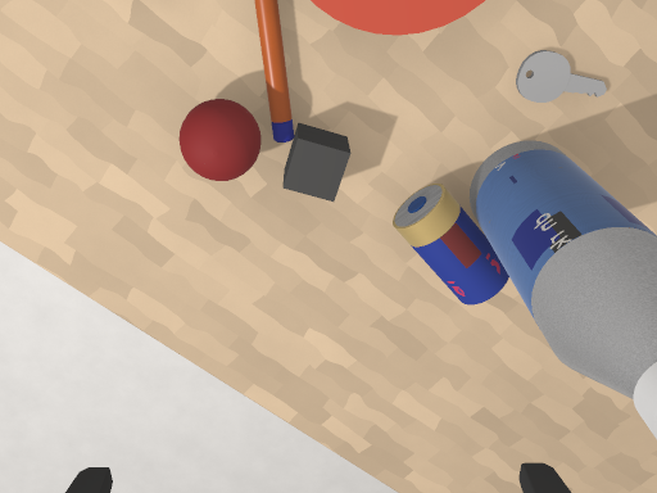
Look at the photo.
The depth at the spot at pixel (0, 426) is 131 centimeters.
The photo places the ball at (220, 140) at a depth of 29 centimeters.
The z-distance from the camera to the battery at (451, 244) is 32 centimeters.
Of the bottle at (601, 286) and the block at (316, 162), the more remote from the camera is the block.
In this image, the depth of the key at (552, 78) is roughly 32 centimeters.
